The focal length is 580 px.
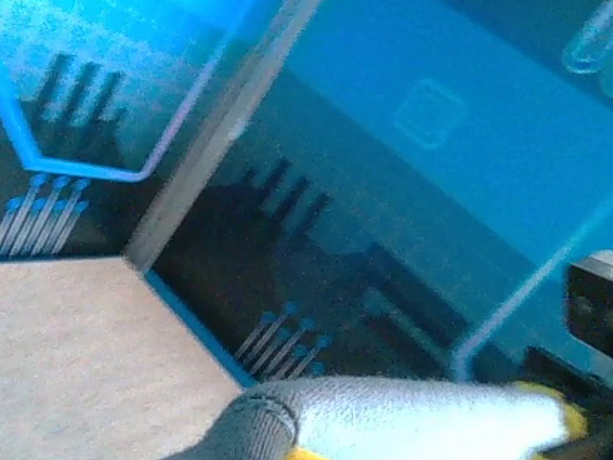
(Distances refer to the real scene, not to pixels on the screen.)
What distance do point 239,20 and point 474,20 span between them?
313mm

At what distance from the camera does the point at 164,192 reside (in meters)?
0.949

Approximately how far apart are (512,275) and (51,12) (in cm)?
62.2

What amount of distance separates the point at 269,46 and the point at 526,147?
394mm

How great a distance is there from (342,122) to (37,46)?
1.375ft

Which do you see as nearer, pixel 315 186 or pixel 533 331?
pixel 533 331

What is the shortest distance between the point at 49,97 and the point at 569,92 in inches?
24.30

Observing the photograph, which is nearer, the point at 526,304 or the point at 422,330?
the point at 526,304

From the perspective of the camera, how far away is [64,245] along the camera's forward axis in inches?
33.49

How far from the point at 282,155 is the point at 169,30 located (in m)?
0.249

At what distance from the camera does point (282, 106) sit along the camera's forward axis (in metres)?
0.892

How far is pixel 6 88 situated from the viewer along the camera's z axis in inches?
24.19

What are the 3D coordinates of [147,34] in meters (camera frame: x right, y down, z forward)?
(-0.198, -0.242, 0.719)

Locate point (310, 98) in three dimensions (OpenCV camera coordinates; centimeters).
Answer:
(0.5, -19.3, 87.3)

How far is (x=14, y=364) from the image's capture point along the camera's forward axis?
0.613 m

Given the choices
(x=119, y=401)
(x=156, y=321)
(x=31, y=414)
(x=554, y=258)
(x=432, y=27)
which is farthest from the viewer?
(x=156, y=321)

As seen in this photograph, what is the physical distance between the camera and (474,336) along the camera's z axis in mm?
773

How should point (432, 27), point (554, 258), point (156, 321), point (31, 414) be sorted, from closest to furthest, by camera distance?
point (31, 414) → point (554, 258) → point (432, 27) → point (156, 321)

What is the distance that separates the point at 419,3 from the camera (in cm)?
80.4

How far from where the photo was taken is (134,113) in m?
0.787

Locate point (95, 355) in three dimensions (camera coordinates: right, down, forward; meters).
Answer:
(-0.270, 0.161, 0.712)

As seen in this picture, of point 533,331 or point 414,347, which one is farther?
point 414,347

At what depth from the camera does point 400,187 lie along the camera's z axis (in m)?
0.818
